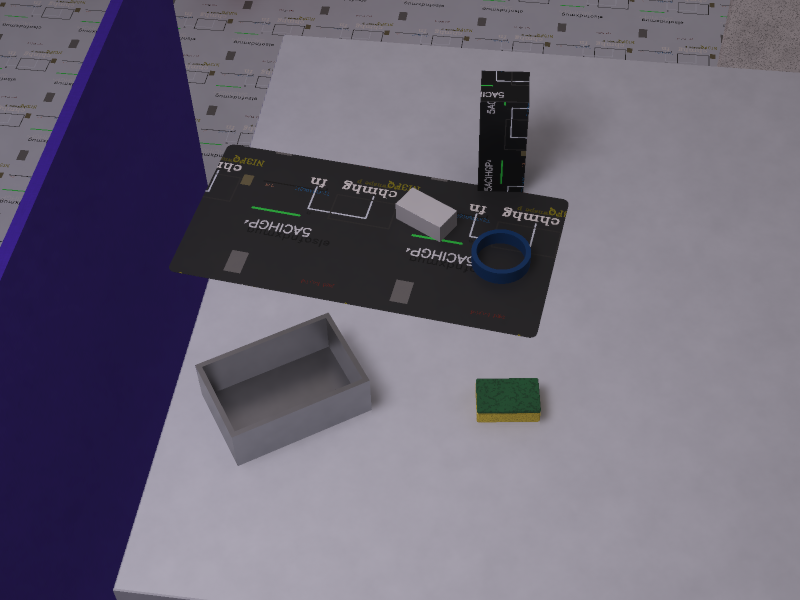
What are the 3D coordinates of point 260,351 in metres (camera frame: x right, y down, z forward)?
(-0.198, 0.073, 1.897)

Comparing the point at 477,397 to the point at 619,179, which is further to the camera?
the point at 619,179

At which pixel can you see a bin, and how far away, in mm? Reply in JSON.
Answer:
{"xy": [284, 388], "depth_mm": 1917}

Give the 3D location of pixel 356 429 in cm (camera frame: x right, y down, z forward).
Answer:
(-6.1, 18.2, 187.2)

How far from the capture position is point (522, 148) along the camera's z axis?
208.5cm

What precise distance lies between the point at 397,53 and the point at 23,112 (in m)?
1.34

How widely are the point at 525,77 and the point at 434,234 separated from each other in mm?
280

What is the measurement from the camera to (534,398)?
73.41 inches

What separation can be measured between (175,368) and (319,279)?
0.72 metres

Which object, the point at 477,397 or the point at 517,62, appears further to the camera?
the point at 517,62

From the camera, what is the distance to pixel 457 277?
204.8cm

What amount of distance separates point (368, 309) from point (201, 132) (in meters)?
1.41

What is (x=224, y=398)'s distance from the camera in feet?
6.26

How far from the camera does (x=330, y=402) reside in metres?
1.83

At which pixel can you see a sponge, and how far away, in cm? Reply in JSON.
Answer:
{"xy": [508, 400], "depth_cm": 186.3}

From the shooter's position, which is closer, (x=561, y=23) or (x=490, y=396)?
(x=490, y=396)

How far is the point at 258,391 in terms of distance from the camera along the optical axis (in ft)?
6.28

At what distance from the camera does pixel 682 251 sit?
2072 mm

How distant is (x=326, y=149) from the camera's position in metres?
2.24
